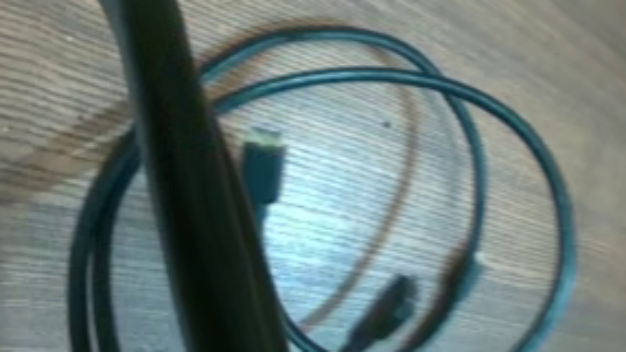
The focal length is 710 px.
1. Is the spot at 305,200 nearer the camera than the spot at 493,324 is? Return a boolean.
true
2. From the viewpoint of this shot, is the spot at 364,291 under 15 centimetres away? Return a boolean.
false
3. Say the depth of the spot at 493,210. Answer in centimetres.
36.9 centimetres
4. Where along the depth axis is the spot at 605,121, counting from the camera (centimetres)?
43.1 centimetres
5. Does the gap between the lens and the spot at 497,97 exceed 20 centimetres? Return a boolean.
true
